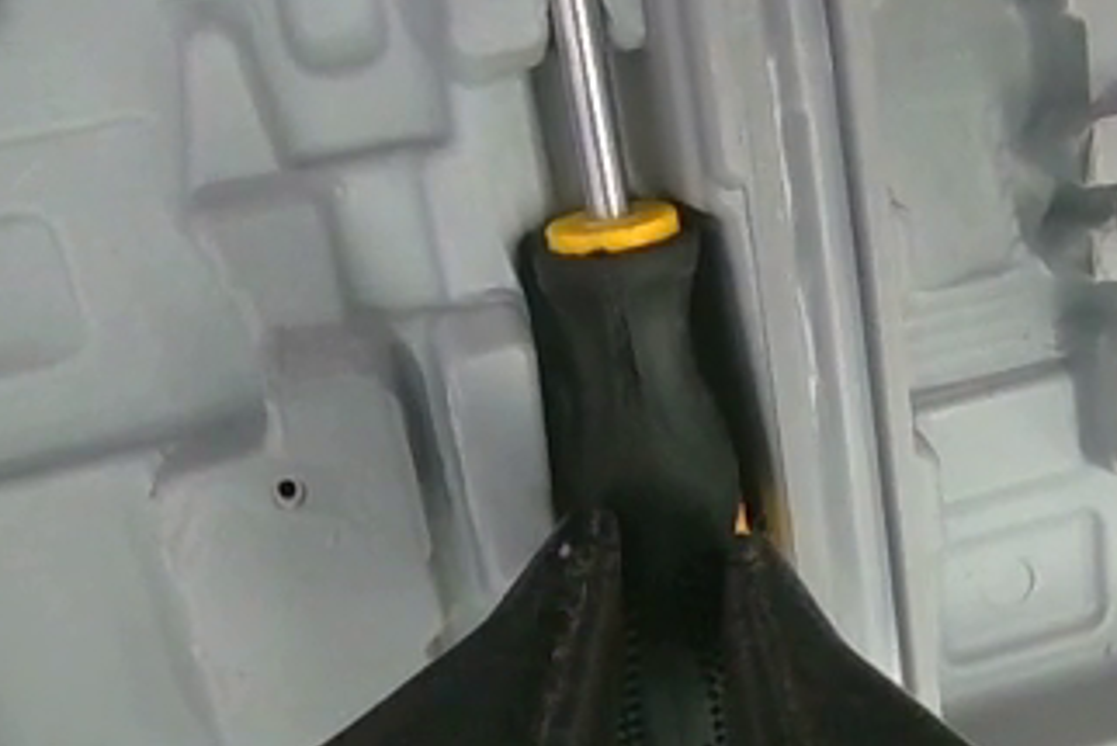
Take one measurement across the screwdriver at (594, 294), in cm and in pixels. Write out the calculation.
Real size ~ 1.9 cm
Edge pixels: (527, 304), (702, 279)
Size in the image = sqrt((702 - 527)**2 + (304 - 279)**2) = 177 px
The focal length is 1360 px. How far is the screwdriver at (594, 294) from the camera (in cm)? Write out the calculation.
Depth = focal length * real size / size in the image = 1360 * 1.9 / 177 = 14.6 cm
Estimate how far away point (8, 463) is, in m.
0.143
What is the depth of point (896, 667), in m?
0.161
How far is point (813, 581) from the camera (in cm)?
15.3
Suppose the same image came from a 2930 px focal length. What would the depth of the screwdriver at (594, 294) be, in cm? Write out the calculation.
Depth = focal length * real size / size in the image = 2930 * 1.9 / 177 = 31.5 cm
